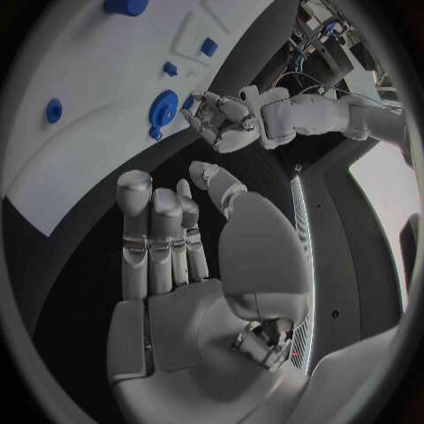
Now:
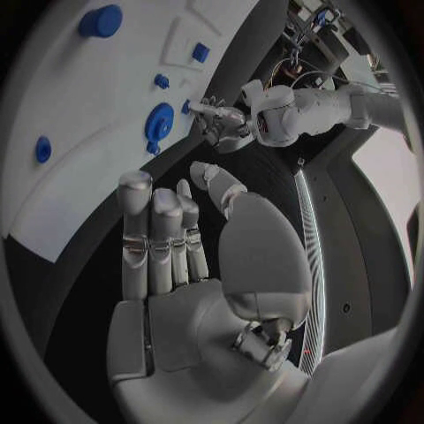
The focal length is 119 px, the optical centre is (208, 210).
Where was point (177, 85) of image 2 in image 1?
[184, 75]
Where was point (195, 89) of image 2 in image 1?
[200, 81]
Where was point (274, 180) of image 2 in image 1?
[271, 183]
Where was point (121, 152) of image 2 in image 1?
[124, 132]
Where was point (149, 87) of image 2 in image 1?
[158, 73]
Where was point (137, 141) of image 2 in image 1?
[140, 124]
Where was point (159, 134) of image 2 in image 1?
[162, 120]
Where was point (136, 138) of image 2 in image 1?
[140, 120]
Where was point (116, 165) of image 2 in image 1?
[118, 144]
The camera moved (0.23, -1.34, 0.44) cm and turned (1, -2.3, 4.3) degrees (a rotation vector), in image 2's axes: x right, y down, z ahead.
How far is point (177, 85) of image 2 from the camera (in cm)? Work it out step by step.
Same point in image 1: (184, 75)
Lens distortion: too large to triangulate
Estimated depth: about 15.3 cm
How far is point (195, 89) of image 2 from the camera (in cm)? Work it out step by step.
Same point in image 1: (200, 81)
Lens distortion: small
Corrected for the turn = (200, 81) rotated by (-1, 2.3, -4.3) degrees = (196, 87)
Shift in y = 87 - 89 = -2 px, too small to triangulate
Estimated depth: about 20.7 cm
